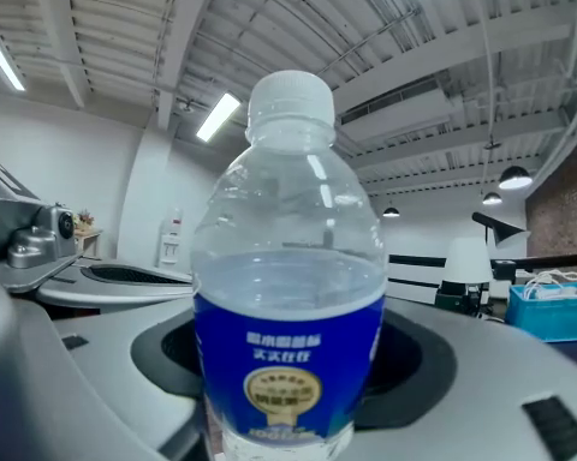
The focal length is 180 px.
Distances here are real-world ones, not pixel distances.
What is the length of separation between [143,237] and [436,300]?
3.50 metres

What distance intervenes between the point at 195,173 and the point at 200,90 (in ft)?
4.69

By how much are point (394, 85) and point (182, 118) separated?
3.24 m

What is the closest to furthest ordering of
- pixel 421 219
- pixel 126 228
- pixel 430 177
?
pixel 126 228 < pixel 430 177 < pixel 421 219

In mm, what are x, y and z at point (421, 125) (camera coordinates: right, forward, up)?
(1762, 1809, 1322)

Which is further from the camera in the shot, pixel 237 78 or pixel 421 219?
pixel 421 219

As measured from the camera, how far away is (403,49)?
1.04 meters

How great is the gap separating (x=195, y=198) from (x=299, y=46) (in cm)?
276.6

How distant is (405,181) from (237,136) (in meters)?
4.09

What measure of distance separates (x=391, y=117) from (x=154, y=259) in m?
3.98

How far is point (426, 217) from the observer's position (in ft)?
13.61

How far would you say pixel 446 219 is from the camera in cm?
373.6

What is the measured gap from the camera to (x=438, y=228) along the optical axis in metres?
3.91

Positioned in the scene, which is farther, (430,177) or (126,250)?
(430,177)

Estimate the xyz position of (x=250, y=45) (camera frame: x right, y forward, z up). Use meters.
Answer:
(-0.387, 1.221, 1.809)

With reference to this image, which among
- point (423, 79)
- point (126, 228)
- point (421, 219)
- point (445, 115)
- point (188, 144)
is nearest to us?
point (423, 79)

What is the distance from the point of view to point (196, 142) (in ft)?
9.30

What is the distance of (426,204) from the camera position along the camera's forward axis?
4.14 m

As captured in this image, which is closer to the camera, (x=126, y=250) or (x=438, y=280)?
(x=126, y=250)

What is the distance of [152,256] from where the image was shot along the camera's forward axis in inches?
101.47

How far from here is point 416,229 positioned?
435.4cm

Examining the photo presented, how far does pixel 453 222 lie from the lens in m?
3.60

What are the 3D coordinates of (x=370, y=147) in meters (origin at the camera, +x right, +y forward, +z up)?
(1.559, 2.992, 1.533)
